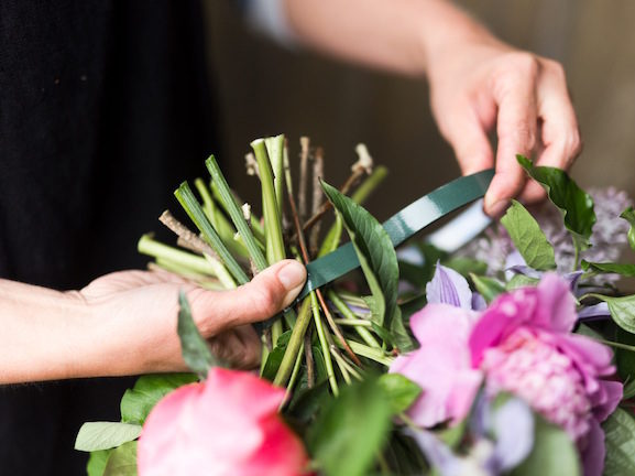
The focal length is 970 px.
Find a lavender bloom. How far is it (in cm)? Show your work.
Location: (560, 238)
Edges: (461, 253), (626, 223)
Size in pixels = sqrt((626 - 461)^2 + (253 - 223)^2) = 168 px
Physical size: about 12.3 cm
Distance = focal length * physical size / size in pixels = 970 * 12.3 / 168 = 71.0 cm
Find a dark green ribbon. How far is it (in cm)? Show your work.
Location: (403, 226)
Edges: (299, 296), (493, 171)
Size in pixels = sqrt((493 - 299)^2 + (296 - 171)^2) = 231 px
Physical size: about 14.3 cm
Distance = focal length * physical size / size in pixels = 970 * 14.3 / 231 = 60.0 cm
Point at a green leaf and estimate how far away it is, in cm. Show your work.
Location: (370, 250)
Edges: (324, 182), (391, 328)
Size in pixels = sqrt((391 - 324)^2 + (328 - 182)^2) = 161 px
Physical size: about 9.1 cm
Distance = focal length * physical size / size in pixels = 970 * 9.1 / 161 = 54.8 cm
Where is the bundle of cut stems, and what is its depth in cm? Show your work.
Location: (271, 240)
Edges: (211, 157), (350, 381)
Size in pixels = sqrt((350 - 211)^2 + (381 - 157)^2) = 264 px
Physical size: about 17.4 cm
Distance = focal length * physical size / size in pixels = 970 * 17.4 / 264 = 63.9 cm
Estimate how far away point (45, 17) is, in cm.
69.8
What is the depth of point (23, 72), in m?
0.696
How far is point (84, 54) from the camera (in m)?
0.743
